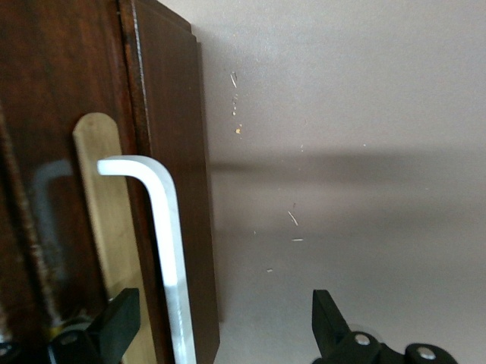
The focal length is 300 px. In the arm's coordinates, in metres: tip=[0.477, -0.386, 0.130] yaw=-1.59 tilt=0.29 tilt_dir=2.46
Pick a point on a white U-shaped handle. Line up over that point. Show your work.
White U-shaped handle: pixel (144, 168)
Where the gripper would land: (259, 205)
Gap right in the picture: about -0.029 m
Gap up in the picture: about 0.078 m
Picture right, in the arm's axes = (cos(yaw), sin(yaw)) = (cos(-1.59), sin(-1.59)) = (-0.019, -1.000)
Picture up, in the arm's axes = (-sin(yaw), cos(yaw)) = (1.000, -0.019)
Move = gap right * picture right + gap up * picture up = -0.029 * (-0.019, -1.000) + 0.078 * (1.000, -0.019) = (0.079, 0.028) m
New position = tip + move = (0.477, -0.386) + (0.079, 0.028) = (0.556, -0.358) m
Distance to move = sqrt(0.079^2 + 0.028^2) = 0.084 m
Already lined up (within 0.02 m)? 0.084 >= 0.02, so no
